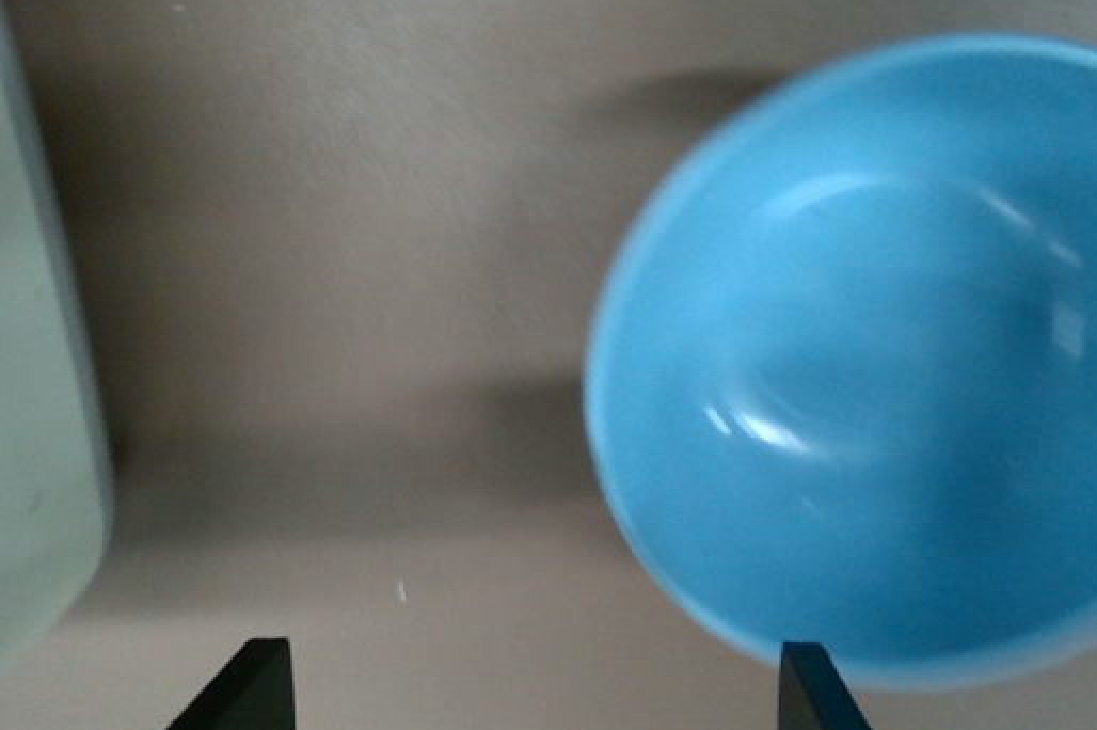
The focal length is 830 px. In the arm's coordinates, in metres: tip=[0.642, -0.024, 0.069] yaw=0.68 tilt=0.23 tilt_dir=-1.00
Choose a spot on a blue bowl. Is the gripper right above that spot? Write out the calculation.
Blue bowl: at (925, 363)
Spot straight below the gripper: (555, 521)
Offset right in the image ≈ 0.095 m
Offset up in the image ≈ 0.046 m
Image right, in the arm's axes = (cos(yaw), sin(yaw)) = (cos(0.68), sin(0.68)) = (0.778, 0.629)
Image up, in the arm's axes = (-sin(yaw), cos(yaw)) = (-0.629, 0.778)
Move = offset right × image right + offset up × image up = 0.095 × (0.778, 0.629) + 0.046 × (-0.629, 0.778) = (0.045, 0.096) m
Target = tip + move = (0.642, -0.024) + (0.045, 0.096) = (0.687, 0.072) m
Distance to move = √(0.045² + 0.096²) = 0.106 m
Lined up (within 0.02 m)? 0.106 ≥ 0.02, so no
